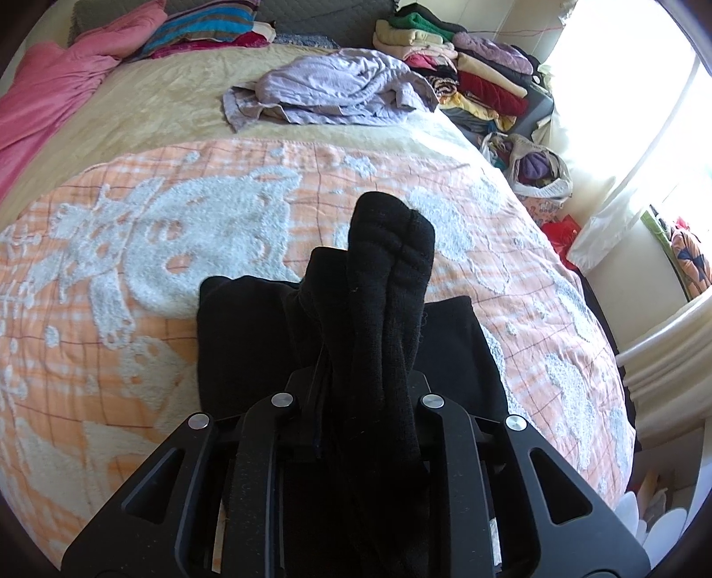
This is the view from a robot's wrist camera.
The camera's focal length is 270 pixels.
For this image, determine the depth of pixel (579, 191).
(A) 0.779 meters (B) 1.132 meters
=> B
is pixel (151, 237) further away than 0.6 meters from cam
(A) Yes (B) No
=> B
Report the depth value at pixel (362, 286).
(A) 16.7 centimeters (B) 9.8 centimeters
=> B
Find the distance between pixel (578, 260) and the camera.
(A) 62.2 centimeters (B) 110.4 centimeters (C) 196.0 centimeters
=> B
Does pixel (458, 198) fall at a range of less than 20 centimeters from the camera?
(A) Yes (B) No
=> B
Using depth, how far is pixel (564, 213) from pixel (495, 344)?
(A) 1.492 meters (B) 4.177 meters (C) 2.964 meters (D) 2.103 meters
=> A
